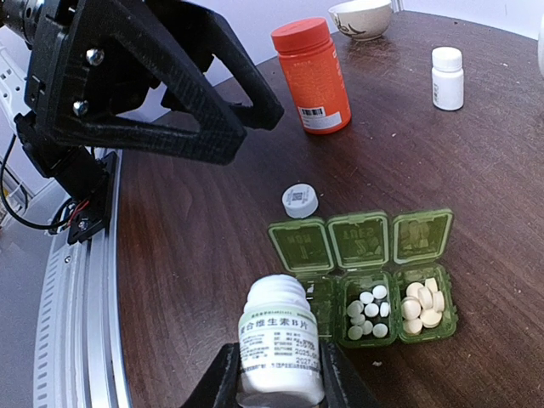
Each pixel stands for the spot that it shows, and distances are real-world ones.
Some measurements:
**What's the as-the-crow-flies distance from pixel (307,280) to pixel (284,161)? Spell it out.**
fourteen centimetres

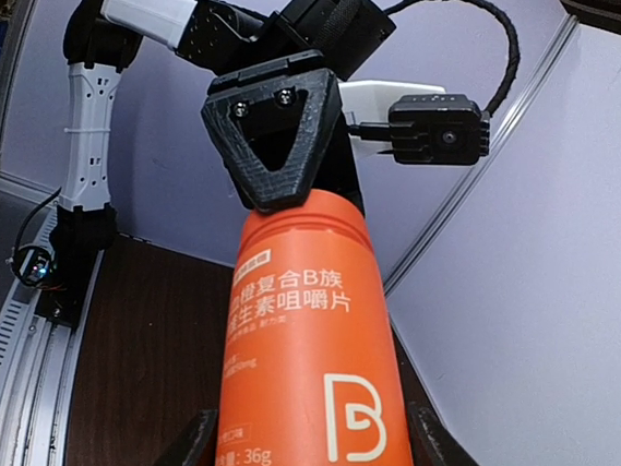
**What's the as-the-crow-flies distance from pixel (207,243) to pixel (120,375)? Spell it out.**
forty centimetres

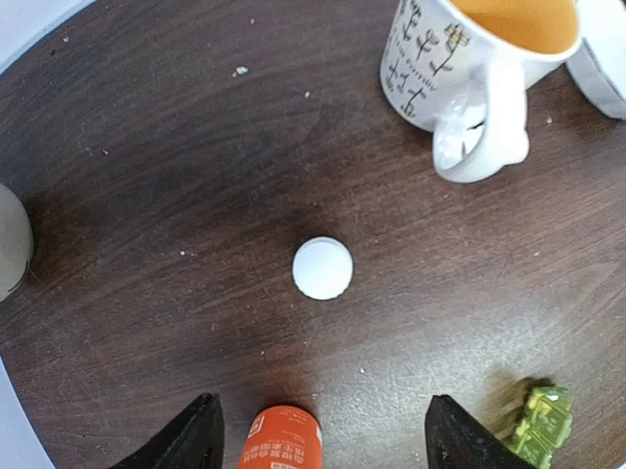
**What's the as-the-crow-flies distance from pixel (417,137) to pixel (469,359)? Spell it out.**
seventeen centimetres

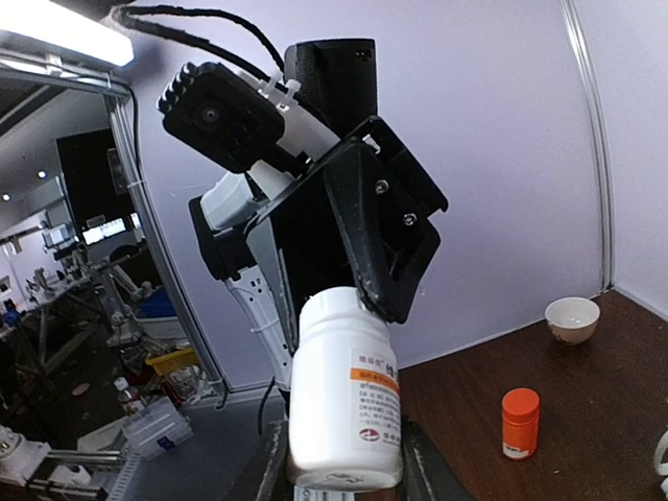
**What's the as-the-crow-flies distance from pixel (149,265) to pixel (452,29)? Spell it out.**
one hundred twenty-three centimetres

